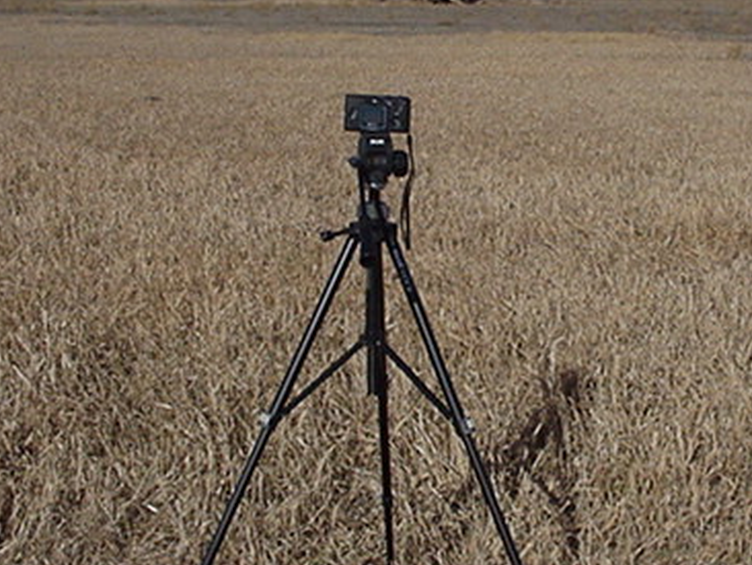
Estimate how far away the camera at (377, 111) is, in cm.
262.3
